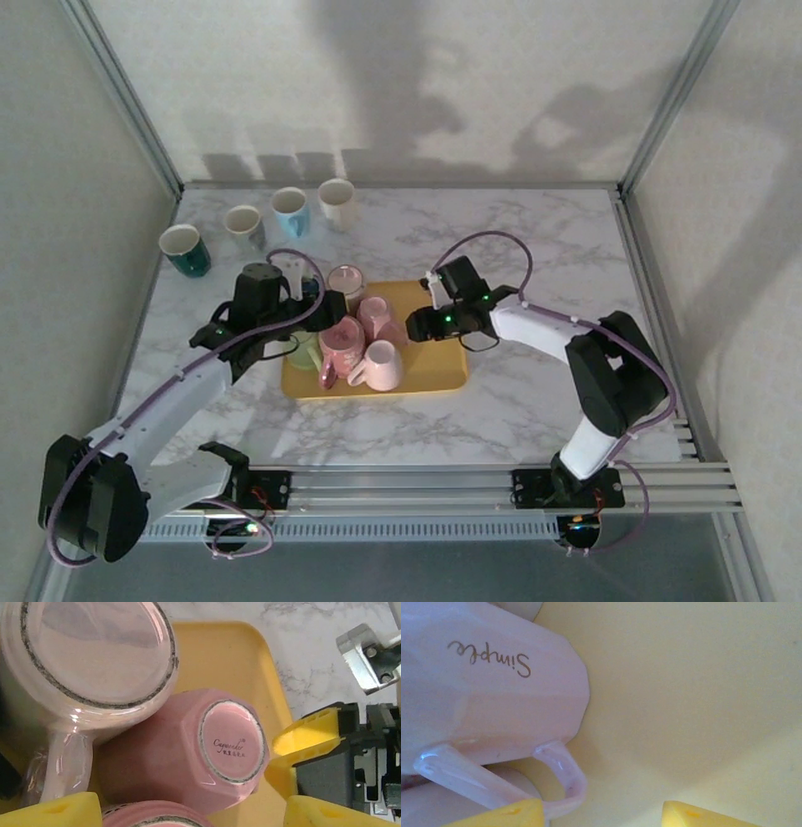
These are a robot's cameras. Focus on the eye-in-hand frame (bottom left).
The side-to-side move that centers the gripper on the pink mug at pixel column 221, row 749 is 1.4 centimeters to the right.
